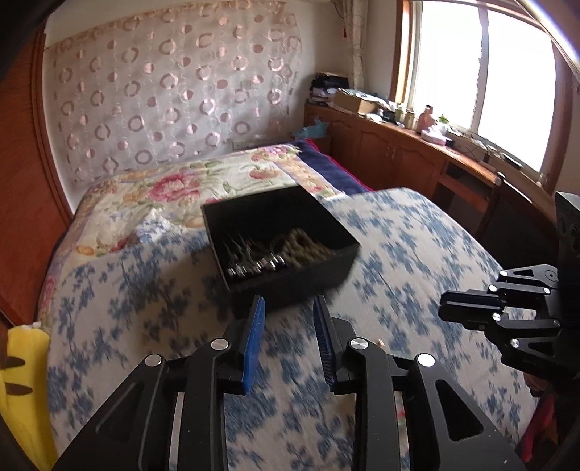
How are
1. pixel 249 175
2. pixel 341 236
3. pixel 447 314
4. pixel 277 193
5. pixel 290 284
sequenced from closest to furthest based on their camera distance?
1. pixel 447 314
2. pixel 290 284
3. pixel 341 236
4. pixel 277 193
5. pixel 249 175

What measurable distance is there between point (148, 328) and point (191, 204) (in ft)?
2.47

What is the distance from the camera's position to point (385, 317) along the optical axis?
0.680 feet

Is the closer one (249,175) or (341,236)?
(341,236)

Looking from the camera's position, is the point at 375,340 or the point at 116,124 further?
the point at 116,124

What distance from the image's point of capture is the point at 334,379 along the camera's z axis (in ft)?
0.21

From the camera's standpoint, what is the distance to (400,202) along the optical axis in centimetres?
38.0

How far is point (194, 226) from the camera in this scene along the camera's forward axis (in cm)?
70.8

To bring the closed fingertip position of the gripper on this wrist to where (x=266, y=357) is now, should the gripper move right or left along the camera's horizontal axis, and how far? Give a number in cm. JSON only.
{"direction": "left", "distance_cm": 1.9}

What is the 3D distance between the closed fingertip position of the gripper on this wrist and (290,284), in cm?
5.5

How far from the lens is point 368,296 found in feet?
0.75

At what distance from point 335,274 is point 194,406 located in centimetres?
18.0

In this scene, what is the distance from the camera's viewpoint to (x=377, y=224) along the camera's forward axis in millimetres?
323

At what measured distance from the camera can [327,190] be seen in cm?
97.2

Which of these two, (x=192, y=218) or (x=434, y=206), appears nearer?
(x=434, y=206)

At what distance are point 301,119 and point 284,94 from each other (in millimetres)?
330

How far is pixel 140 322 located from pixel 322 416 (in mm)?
194

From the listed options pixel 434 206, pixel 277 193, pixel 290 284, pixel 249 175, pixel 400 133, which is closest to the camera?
pixel 290 284

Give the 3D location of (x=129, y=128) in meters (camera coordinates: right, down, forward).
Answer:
(-1.336, -0.986, 1.299)

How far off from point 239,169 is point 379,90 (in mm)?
1543

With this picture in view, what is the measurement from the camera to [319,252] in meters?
0.24

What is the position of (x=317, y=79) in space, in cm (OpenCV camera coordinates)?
(26.5, -162.7, 172.2)

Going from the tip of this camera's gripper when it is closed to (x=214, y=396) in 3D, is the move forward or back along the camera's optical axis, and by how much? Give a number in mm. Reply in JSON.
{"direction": "back", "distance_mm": 78}

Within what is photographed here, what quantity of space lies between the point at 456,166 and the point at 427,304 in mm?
1270

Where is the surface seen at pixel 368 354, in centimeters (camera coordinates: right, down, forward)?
(2.8, 3.9, 7.0)

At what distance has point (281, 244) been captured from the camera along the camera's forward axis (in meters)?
0.26

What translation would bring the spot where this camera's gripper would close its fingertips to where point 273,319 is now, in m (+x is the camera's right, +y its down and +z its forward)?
(-0.015, 0.035, 0.073)
